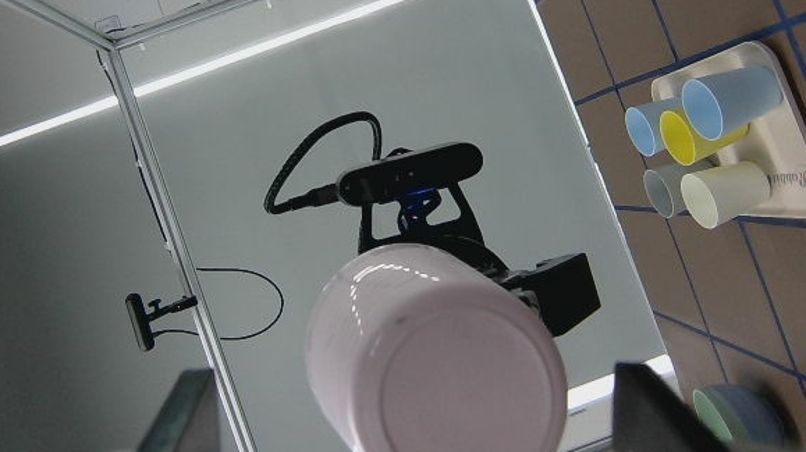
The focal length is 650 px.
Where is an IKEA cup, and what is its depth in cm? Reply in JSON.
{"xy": [720, 102], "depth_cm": 72.7}
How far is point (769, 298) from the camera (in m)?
0.921
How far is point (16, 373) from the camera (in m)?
2.360
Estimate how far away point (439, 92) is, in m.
2.478
